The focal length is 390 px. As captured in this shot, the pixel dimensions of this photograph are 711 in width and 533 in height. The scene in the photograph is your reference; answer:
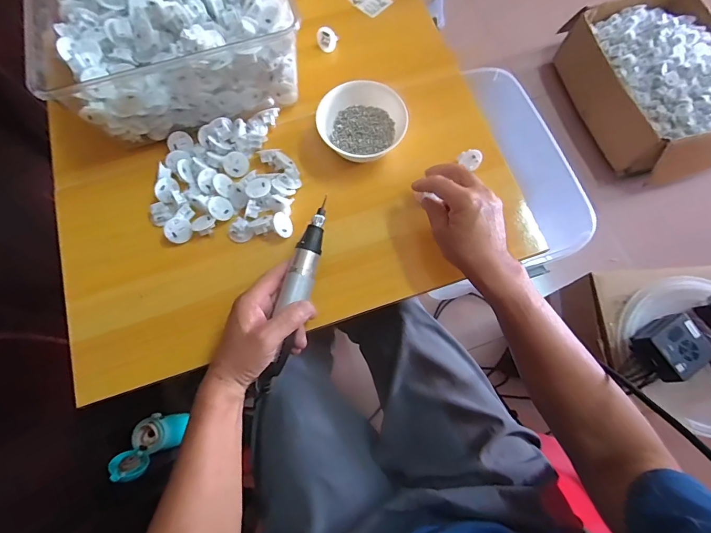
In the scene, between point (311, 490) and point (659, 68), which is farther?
point (659, 68)

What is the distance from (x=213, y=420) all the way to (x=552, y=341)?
1.123 feet

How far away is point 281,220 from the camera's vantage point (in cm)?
50.4

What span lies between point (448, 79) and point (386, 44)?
11.8 cm

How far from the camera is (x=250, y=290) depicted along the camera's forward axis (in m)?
0.428

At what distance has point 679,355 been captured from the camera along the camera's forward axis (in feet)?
1.830

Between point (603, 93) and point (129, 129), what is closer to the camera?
point (129, 129)

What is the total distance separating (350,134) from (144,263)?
322mm

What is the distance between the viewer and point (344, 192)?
0.553m

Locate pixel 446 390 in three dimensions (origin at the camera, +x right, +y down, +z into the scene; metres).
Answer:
(0.121, 0.164, 0.519)

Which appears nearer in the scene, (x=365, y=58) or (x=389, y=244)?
(x=389, y=244)

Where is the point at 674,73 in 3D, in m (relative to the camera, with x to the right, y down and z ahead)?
(0.746, -0.451, 0.915)

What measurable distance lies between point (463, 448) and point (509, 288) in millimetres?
217

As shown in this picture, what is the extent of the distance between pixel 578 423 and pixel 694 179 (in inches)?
41.27

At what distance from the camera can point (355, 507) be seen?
0.491 m

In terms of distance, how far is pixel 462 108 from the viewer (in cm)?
56.5

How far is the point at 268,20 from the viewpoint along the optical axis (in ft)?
1.550

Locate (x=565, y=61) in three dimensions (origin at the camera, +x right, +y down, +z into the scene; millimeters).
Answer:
(570, -555, 1062)

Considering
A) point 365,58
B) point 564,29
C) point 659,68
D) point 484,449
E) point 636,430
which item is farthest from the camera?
point 564,29

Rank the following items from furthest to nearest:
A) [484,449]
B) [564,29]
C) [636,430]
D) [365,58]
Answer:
1. [564,29]
2. [365,58]
3. [484,449]
4. [636,430]

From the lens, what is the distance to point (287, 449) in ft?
1.670

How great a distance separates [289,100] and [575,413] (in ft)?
1.676

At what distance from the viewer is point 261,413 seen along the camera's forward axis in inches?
21.20
